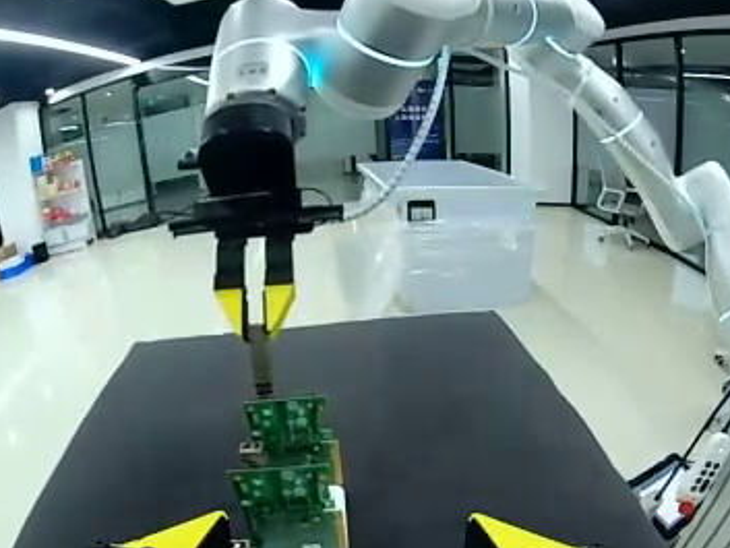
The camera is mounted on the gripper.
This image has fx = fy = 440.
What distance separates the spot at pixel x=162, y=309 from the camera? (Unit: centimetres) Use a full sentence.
Seen from the camera, the spot at pixel x=162, y=309 lies at a depth of 292.7 cm.
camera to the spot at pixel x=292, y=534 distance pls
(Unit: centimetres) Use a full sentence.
In camera coordinates, the spot at pixel x=292, y=534 has a depth of 26.3 cm.
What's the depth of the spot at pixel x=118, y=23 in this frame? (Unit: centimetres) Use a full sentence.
Relative to the camera, the spot at pixel x=118, y=23 sits at a depth of 365.4 cm.
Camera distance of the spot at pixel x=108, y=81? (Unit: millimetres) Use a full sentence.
From the viewpoint of this photo, the spot at pixel x=108, y=81 is 4927 mm away.
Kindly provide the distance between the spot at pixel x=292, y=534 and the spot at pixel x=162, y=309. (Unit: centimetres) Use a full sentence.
As the crow flies, the spot at pixel x=292, y=534 to the spot at pixel x=162, y=309 is 301.9 cm.
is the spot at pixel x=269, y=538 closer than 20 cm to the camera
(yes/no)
no
